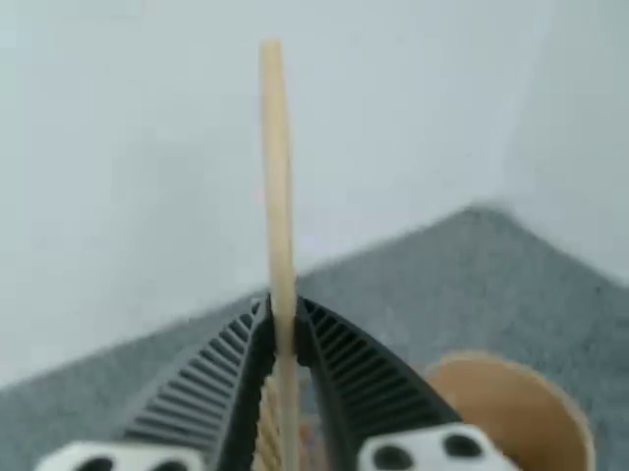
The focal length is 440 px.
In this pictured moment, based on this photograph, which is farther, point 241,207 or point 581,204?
point 581,204

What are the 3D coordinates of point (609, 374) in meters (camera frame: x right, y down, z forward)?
(0.310, 0.144, 0.463)

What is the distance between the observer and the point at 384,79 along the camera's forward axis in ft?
1.546

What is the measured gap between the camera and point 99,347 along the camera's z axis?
44.1 centimetres

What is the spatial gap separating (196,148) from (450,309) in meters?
0.343

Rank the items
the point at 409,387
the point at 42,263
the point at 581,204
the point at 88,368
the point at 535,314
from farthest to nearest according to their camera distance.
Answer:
the point at 581,204 → the point at 535,314 → the point at 88,368 → the point at 42,263 → the point at 409,387

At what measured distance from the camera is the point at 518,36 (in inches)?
22.10

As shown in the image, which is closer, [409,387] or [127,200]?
[409,387]

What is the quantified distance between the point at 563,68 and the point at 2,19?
0.601 meters

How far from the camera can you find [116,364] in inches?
17.15

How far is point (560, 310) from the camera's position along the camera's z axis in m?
0.539

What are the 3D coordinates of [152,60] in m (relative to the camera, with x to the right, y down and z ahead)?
(-0.115, -0.127, 0.322)

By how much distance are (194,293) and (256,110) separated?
0.206 m

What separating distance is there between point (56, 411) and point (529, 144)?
65.9 centimetres

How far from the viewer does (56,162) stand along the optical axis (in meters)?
0.321

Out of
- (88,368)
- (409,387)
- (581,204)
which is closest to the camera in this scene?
(409,387)

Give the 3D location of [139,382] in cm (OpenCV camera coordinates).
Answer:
(-16.4, 13.8, 42.2)

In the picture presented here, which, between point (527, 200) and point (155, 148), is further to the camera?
point (527, 200)

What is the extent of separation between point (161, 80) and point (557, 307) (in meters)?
0.505

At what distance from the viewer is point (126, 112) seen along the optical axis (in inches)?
13.03

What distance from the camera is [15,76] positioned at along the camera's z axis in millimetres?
277

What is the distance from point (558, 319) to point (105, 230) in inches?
19.69

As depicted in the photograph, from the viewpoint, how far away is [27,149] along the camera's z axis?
30.5 cm
